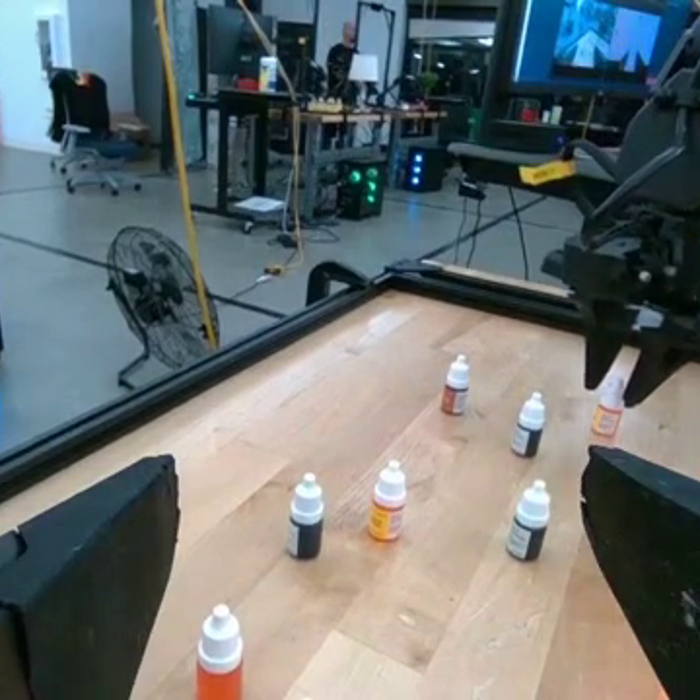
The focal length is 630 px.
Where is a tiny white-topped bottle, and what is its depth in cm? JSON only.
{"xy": [531, 420], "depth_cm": 45.9}
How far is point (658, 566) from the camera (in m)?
0.085
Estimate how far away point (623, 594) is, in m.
0.094
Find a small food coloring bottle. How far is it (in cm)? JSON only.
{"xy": [387, 492], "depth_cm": 36.1}
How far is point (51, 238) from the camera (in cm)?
337.9
